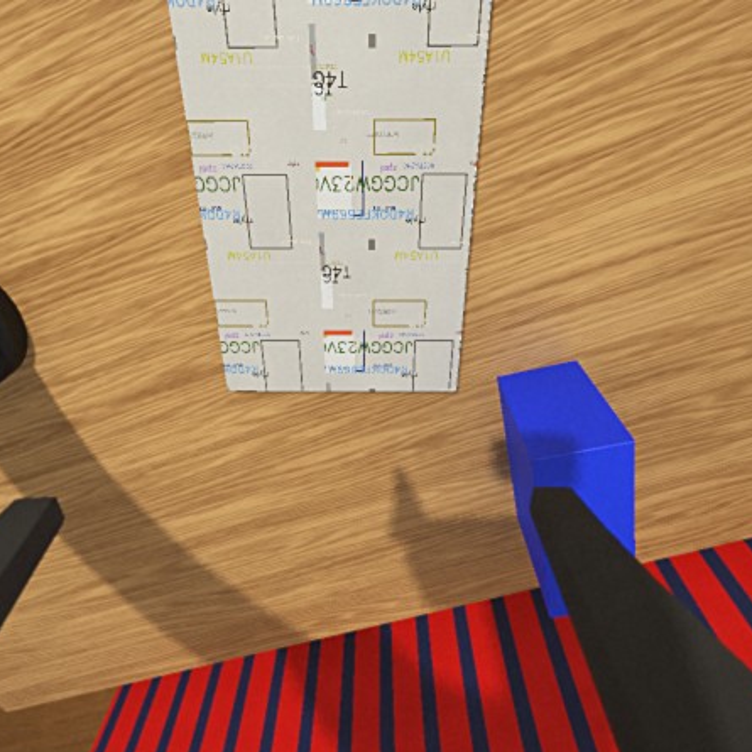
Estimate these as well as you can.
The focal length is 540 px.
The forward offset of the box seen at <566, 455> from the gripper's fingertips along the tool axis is 16 centimeters.
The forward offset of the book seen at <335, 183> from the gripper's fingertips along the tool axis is 26 centimeters.
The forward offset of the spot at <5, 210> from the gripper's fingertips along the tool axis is 28 centimeters.
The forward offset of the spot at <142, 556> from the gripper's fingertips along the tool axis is 27 centimeters.
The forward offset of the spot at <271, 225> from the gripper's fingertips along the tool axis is 26 centimeters.
